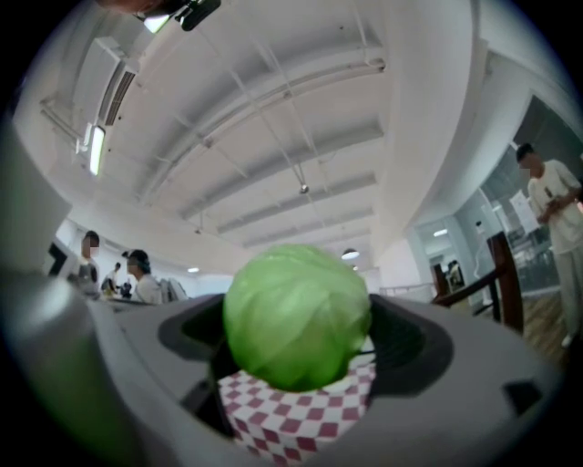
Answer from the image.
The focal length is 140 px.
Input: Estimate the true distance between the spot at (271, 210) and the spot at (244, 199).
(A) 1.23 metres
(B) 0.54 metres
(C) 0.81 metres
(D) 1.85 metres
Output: C
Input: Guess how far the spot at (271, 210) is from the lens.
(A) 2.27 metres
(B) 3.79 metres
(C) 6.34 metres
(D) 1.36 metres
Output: B
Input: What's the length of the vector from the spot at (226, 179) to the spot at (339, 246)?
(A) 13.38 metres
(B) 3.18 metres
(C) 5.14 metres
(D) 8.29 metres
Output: C
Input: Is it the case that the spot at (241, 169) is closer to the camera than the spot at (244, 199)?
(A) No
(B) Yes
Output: B
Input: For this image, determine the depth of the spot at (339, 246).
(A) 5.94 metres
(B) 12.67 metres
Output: A
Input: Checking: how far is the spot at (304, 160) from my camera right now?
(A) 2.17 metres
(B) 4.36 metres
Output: A
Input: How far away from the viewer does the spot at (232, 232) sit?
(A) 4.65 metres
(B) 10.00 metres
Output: A
